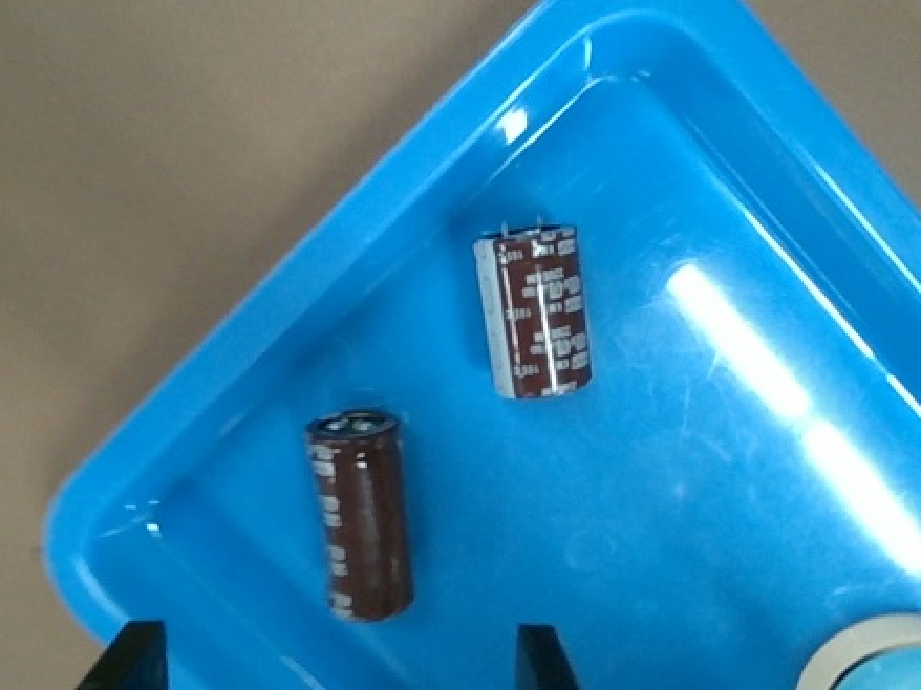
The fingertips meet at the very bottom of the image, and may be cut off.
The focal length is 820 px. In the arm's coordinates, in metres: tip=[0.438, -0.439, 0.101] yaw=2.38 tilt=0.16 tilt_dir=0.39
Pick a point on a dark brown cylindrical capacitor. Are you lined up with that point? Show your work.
Dark brown cylindrical capacitor: at (353, 443)
Where the gripper would land: (373, 523)
Error right in the picture ~ -0.004 m
Error up in the picture ~ 0.025 m
Picture right, in the arm's axes = (cos(yaw), sin(yaw)) = (cos(2.38), sin(2.38)) = (-0.724, 0.690)
Picture up, in the arm's axes = (-sin(yaw), cos(yaw)) = (-0.690, -0.724)
Move = error right * picture right + error up * picture up = -0.004 * (-0.724, 0.690) + 0.025 * (-0.690, -0.724) = (-0.014, -0.021) m
Target = tip + move = (0.438, -0.439) + (-0.014, -0.021) = (0.424, -0.460) m
Distance to move = sqrt((-0.014)**2 + (-0.021)**2) = 0.025 m
Lined up (within 0.02 m)? 0.025 >= 0.02, so no
